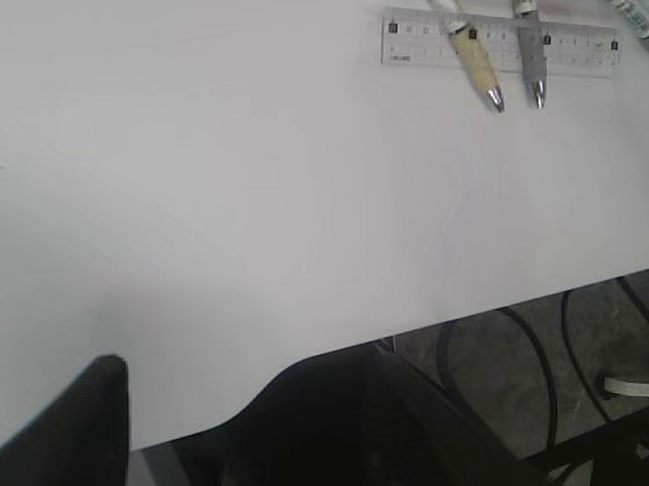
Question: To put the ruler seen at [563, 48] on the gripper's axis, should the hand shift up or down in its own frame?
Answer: up

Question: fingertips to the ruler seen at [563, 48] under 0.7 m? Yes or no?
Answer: yes

